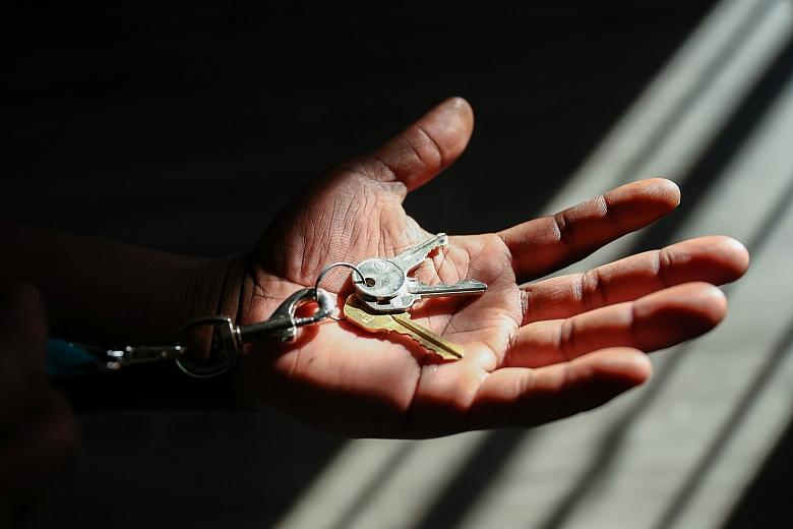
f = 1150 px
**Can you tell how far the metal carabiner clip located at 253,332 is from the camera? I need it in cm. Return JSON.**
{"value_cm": 39.9}

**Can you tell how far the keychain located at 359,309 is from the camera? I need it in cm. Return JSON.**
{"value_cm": 41.9}

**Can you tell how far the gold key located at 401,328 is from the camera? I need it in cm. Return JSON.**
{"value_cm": 41.3}

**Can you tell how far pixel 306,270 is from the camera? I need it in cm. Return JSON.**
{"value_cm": 43.6}

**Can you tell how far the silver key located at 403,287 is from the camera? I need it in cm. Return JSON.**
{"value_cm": 42.3}

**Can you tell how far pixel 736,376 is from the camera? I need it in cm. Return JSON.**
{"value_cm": 50.6}

